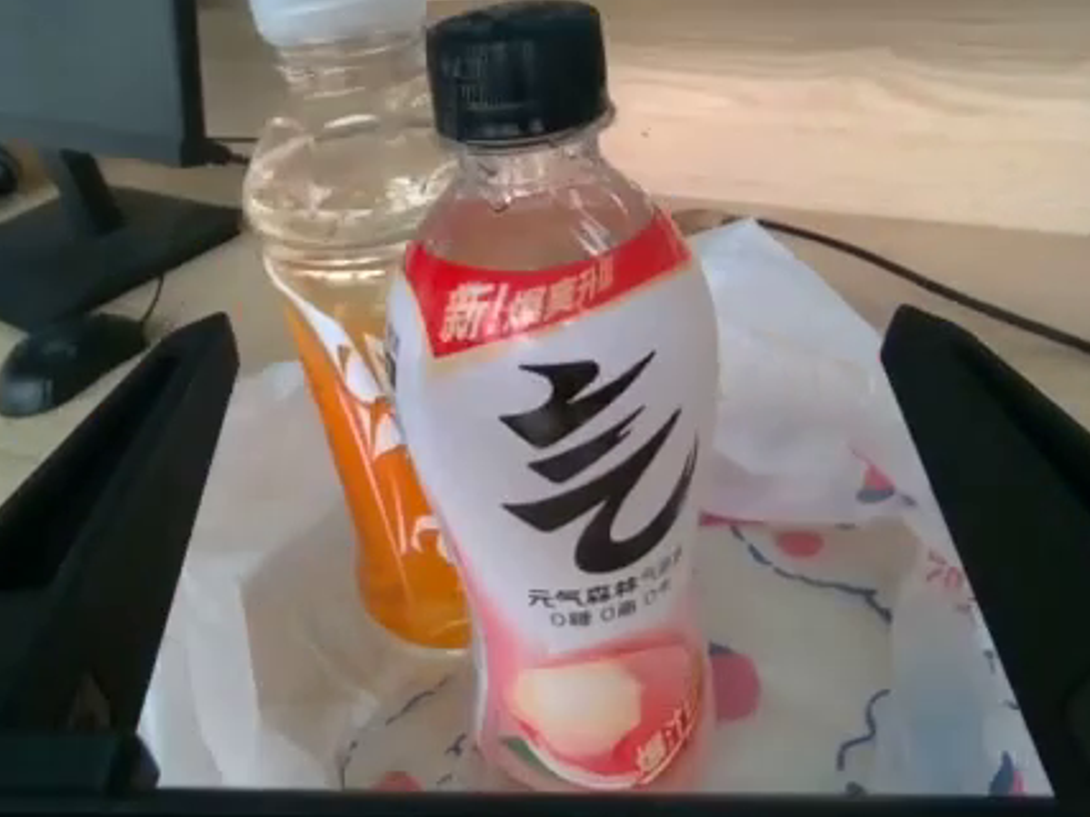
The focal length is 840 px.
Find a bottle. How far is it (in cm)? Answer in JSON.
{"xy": [550, 299], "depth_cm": 12.3}
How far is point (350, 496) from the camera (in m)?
0.249
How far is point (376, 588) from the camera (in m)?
0.264
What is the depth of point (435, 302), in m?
0.131
